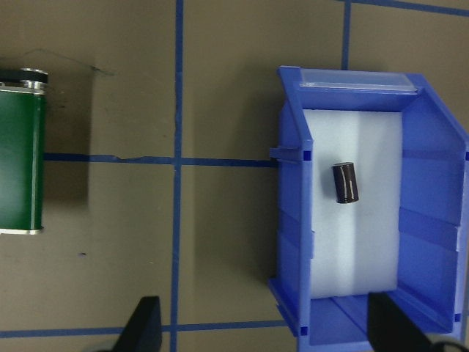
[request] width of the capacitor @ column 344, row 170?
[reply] 2.7 centimeters
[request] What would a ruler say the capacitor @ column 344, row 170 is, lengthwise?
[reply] 5.5 centimeters
